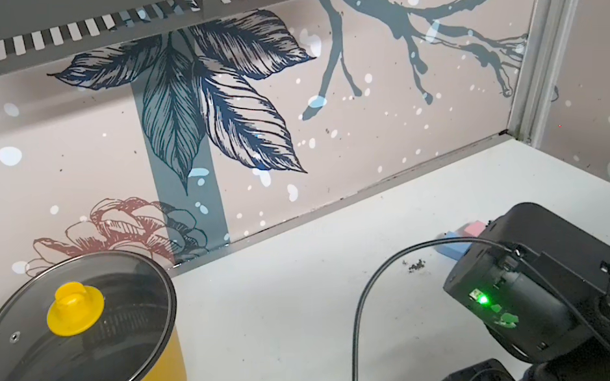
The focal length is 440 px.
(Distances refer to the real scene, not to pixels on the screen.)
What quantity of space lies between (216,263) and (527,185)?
18.41 inches

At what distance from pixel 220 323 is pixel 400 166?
41.7cm

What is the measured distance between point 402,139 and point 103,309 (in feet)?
1.796

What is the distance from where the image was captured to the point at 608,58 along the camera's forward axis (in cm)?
73.9

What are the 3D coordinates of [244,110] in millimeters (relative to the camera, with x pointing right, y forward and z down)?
(-84, 579, -101)

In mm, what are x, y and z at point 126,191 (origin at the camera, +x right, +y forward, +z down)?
(-231, 531, 1)

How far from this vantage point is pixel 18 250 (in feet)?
1.581

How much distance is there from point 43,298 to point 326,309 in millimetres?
312

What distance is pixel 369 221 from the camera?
2.166 ft

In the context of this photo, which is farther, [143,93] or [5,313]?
[143,93]

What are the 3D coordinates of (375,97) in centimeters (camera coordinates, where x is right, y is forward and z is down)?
(9.9, 69.2, -13.3)

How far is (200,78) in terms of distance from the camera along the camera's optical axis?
525 millimetres

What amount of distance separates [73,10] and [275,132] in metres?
0.368

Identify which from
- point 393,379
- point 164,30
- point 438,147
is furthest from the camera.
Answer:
point 438,147

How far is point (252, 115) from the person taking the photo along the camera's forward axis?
1.931 ft

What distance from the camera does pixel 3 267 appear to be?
0.480 meters

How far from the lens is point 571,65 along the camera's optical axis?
0.789m

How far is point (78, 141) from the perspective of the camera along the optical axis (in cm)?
47.1

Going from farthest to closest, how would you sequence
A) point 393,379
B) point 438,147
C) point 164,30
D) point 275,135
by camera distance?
point 438,147 → point 275,135 → point 393,379 → point 164,30

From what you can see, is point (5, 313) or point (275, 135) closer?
point (5, 313)

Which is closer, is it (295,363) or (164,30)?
(164,30)

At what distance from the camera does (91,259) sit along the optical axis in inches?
16.09

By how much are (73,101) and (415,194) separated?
1.642ft
